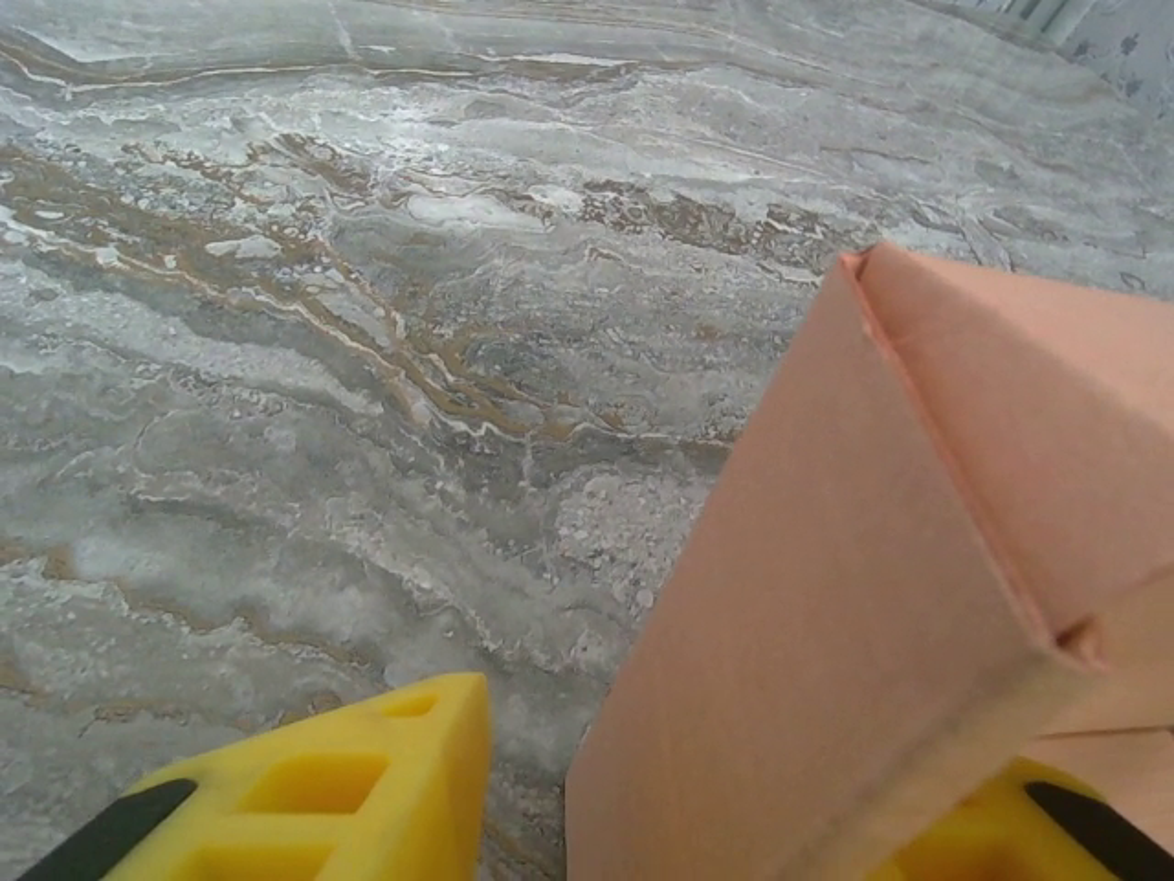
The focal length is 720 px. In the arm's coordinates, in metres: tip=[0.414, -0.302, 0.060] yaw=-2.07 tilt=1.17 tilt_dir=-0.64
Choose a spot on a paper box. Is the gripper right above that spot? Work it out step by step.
Paper box: at (927, 558)
Going straight down, the gripper lands at: (604, 714)
Error right in the picture ≈ 0.005 m
Error up in the picture ≈ -0.007 m, ignoring height (the point only appears above the landing spot because of the viewpoint)
Picture right, in the arm's axes = (cos(yaw), sin(yaw)) = (cos(-2.07), sin(-2.07)) = (-0.479, -0.878)
Picture up, in the arm's axes = (-sin(yaw), cos(yaw)) = (0.878, -0.479)
Move = error right × picture right + error up × picture up = 0.005 × (-0.479, -0.878) + (-0.007) × (0.878, -0.479) = (-0.009, -0.001) m
Target = tip + move = (0.414, -0.302) + (-0.009, -0.001) = (0.405, -0.303) m
Distance to move = √((-0.009)² + (-0.001)²) = 0.009 m
Lined up (within 0.02 m)? 0.009 < 0.02, so yes
